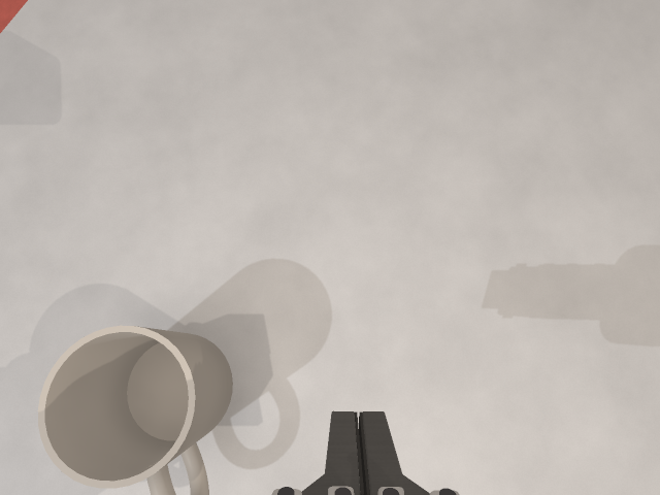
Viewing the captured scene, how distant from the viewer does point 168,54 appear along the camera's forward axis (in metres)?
0.340

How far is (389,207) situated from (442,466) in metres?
0.174

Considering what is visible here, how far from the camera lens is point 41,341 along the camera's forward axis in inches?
11.36

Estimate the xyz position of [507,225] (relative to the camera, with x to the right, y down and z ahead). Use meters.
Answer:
(0.128, -0.016, 0.316)

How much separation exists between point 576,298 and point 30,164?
1.306ft

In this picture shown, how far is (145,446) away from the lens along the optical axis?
25.3cm

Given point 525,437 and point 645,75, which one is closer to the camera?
point 525,437

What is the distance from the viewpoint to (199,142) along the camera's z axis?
32.4cm

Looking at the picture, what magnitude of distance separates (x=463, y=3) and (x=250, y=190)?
0.763ft

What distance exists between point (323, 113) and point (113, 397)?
0.237 metres

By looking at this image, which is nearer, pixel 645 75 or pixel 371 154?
pixel 371 154

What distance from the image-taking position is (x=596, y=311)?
303mm

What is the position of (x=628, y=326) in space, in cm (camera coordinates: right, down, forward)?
(20.4, 5.4, 30.2)

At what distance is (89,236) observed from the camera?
1.002 ft

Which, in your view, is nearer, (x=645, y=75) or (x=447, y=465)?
(x=447, y=465)

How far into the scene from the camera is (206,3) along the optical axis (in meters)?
0.352

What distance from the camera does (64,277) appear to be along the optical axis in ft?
0.979
